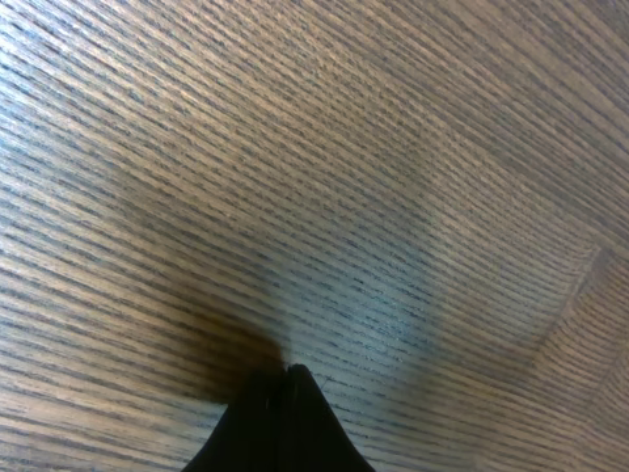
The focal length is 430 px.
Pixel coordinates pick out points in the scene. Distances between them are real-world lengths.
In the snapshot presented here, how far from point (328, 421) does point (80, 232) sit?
56 millimetres

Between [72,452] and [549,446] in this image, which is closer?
[72,452]

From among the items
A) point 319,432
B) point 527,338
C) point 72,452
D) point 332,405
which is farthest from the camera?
point 527,338

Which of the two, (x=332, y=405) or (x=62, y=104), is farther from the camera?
(x=332, y=405)

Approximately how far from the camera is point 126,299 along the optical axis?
0.270 ft

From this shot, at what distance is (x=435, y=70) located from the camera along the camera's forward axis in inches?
3.84

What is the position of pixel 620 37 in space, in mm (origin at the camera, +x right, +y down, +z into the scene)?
(79, -52, 116)

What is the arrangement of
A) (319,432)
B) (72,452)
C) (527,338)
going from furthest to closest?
1. (527,338)
2. (72,452)
3. (319,432)

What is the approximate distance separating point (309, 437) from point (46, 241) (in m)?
0.057

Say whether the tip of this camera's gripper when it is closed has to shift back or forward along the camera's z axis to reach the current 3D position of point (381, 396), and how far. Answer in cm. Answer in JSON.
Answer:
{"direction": "forward", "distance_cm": 1.9}

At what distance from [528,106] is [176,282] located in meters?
0.095

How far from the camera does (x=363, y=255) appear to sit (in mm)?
101

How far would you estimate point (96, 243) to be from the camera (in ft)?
0.255

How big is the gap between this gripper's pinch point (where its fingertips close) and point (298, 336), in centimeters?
1.2

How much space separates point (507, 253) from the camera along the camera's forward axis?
0.389ft

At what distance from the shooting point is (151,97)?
2.99 inches

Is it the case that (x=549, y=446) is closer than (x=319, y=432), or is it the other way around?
(x=319, y=432)

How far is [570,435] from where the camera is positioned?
14.9 centimetres

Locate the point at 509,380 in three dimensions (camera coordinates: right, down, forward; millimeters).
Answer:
(58, 43, 131)

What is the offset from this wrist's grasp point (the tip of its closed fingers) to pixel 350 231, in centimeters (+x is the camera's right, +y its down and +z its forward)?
(1.6, -3.5, 0.4)

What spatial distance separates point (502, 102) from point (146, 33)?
0.082m

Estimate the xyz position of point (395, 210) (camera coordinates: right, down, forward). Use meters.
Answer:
(0.019, -0.006, 0.102)

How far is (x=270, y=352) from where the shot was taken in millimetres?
97

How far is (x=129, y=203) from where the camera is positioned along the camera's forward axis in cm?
7.8

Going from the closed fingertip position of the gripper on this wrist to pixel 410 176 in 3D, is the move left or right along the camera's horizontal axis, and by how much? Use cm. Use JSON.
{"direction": "right", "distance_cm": 3.1}

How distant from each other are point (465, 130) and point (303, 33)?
46 millimetres

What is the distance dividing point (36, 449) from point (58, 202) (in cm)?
5.1
